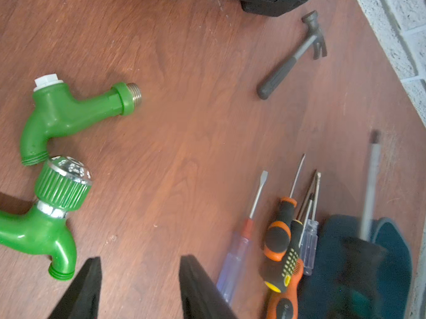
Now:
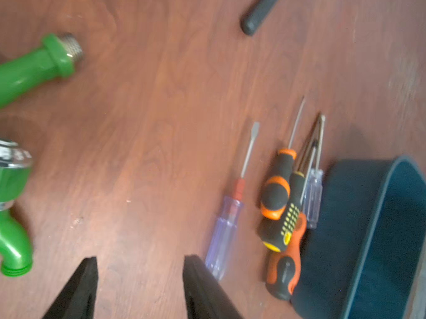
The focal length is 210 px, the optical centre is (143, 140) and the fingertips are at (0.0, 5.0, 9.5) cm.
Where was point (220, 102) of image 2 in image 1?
[236, 150]
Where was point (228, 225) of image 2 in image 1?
[237, 260]
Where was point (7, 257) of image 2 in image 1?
[58, 261]
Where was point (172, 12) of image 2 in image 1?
[206, 74]
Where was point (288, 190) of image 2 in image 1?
[289, 235]
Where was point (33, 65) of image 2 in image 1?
[106, 105]
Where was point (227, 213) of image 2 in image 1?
[236, 249]
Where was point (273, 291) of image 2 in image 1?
out of view
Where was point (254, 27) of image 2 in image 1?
[267, 93]
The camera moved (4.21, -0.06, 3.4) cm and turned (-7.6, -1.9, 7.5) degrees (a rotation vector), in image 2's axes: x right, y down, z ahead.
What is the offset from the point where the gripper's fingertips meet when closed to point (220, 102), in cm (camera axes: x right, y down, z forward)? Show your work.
Match in image 1: (236, 150)
Lens distortion: small
Corrected for the turn = (236, 150) rotated by (7.6, 1.9, -7.5) degrees = (244, 109)
Disparity in x = 244 - 220 = 24 px
Pixels from centre = 244 - 143 = 101 px
Depth = (focal length * move right - pixels from centre * move ahead) / disparity = (210 * 4.21 - 101 * 3.4) / 24 = (884.1 - 343.4) / 24 = 540.7 / 24 = 22.5 cm
Right of the camera: about 8.2 cm
Down from the camera: about -3.9 cm
Offset = (right, down, depth) - fingertips = (8.2, -3.9, 22.5) - (0.0, 5.0, 9.5) = (8.2, -8.9, 13.0) cm
Between the fingers? no
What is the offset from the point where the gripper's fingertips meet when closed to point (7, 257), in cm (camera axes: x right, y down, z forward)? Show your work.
Match in image 1: (58, 261)
Lens distortion: small
Corrected for the turn = (58, 261) rotated by (7.6, 1.9, -7.5) degrees = (85, 234)
Disparity in x = 85 - 7 = 78 px
Pixels from centre = 85 - 143 = -58 px
Depth = (focal length * move right - pixels from centre * move ahead) / disparity = (210 * 4.21 - (-58) * 3.4) / 78 = (884.1 - (-197.2)) / 78 = 1081.3 / 78 = 13.9 cm
Right of the camera: about -9.1 cm
Down from the camera: about 7.3 cm
Offset = (right, down, depth) - fingertips = (-9.1, 7.3, 13.9) - (0.0, 5.0, 9.5) = (-9.1, 2.3, 4.4) cm
Between the fingers? no
